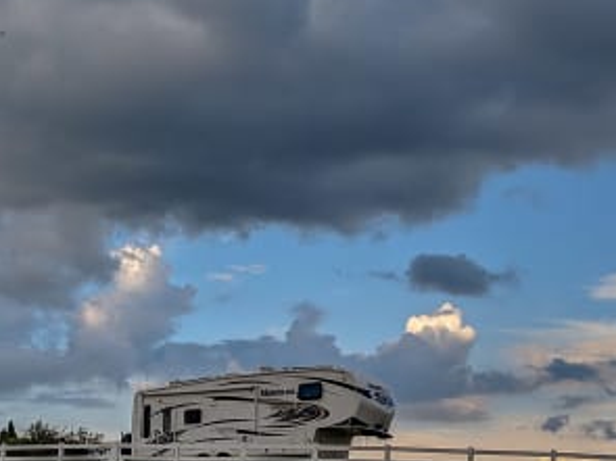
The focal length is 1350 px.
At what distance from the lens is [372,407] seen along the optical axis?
4943cm

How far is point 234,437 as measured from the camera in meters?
48.2

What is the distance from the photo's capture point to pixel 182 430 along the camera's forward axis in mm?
49356

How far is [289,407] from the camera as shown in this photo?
47915 mm

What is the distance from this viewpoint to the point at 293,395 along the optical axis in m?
47.9

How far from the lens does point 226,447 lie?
45.8 meters

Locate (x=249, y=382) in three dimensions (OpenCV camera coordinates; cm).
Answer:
(-213, 550, 4848)

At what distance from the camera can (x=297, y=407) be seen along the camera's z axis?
47.9 meters

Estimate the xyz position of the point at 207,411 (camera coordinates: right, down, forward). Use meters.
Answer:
(-3.67, 6.65, 49.01)

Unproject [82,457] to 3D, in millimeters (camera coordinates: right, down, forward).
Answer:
(-8080, 8195, 47795)

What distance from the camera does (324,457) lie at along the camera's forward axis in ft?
152

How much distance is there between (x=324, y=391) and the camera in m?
48.0
